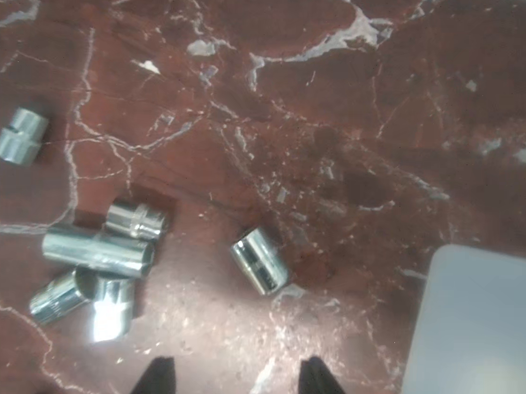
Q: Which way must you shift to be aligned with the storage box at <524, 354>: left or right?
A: Right
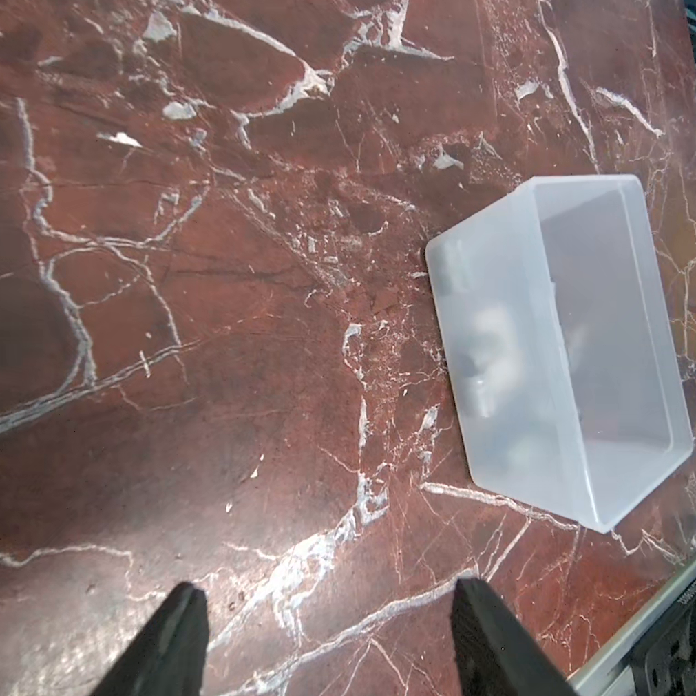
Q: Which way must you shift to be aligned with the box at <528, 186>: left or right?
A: Right
